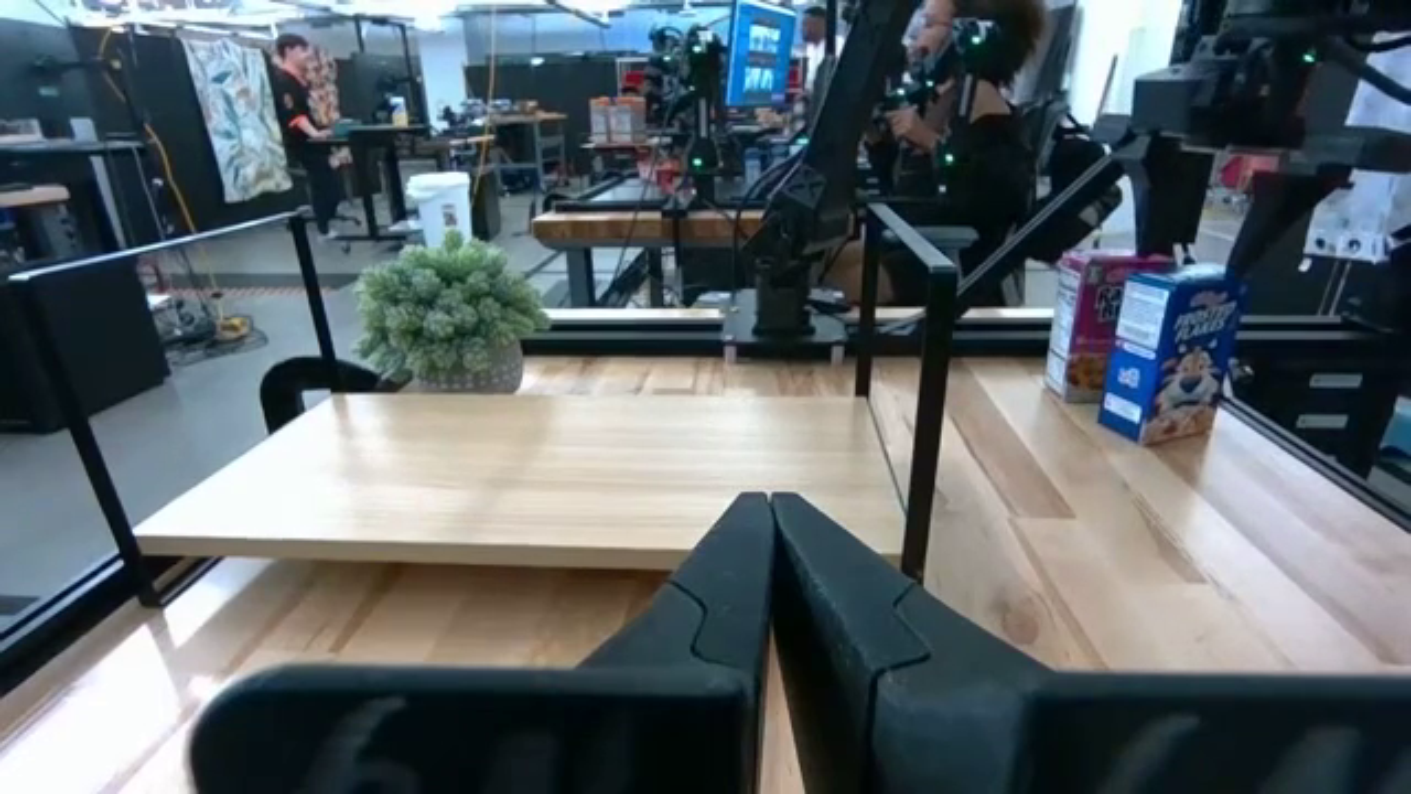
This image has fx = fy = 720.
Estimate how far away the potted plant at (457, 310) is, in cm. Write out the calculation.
True size ≈ 14.2 cm
Edges: (360, 310), (541, 310)
Apparent size = 541 − 360 = 181 px
Distance from the camera = focal length × true size / apparent size = 720 × 14.2 / 181 = 56.5 cm
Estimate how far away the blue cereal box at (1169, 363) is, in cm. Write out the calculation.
True size ≈ 13.0 cm
Edges: (1153, 442), (1189, 268)
Apparent size = √((1189 − 1153)² + (442 − 268)²) = 178 px
Distance from the camera = focal length × true size / apparent size = 720 × 13.0 / 178 = 52.6 cm
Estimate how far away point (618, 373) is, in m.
0.703
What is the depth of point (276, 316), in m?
3.879
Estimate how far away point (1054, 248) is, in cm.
68.2
